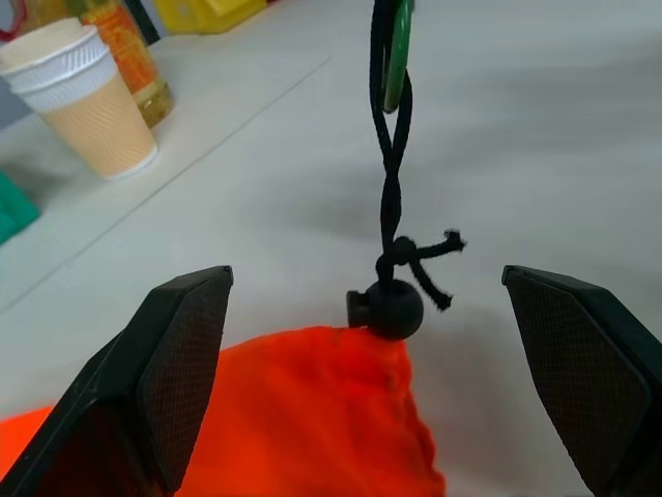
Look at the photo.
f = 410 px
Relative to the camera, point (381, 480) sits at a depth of 4.6 inches.
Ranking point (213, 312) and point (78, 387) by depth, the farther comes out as point (213, 312).
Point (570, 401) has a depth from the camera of 2.9 inches.
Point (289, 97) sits 14.2 inches from the camera.
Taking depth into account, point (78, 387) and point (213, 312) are 1.2 inches apart.
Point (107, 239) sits 10.7 inches from the camera.
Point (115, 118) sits 12.2 inches from the camera.
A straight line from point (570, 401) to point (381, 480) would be 2.6 inches long.
